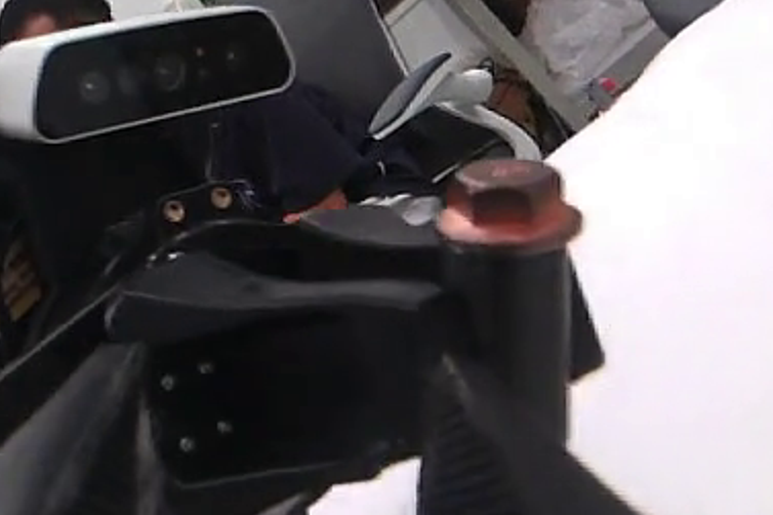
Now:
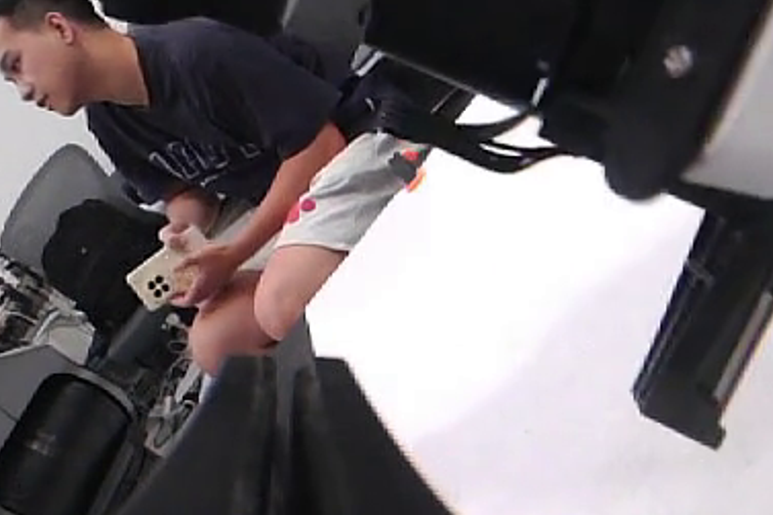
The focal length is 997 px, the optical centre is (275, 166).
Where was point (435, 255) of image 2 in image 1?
hidden
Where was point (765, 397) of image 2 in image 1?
out of view
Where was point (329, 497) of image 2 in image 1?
on the gripper
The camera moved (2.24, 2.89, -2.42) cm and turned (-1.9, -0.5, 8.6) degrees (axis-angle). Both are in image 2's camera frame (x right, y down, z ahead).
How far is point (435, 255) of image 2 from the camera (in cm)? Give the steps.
Same point in image 1: hidden, so can't triangulate
Depth ≈ 63.3 cm
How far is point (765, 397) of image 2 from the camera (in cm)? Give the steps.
Same point in image 1: out of view, so can't triangulate
Depth ≈ 31.7 cm
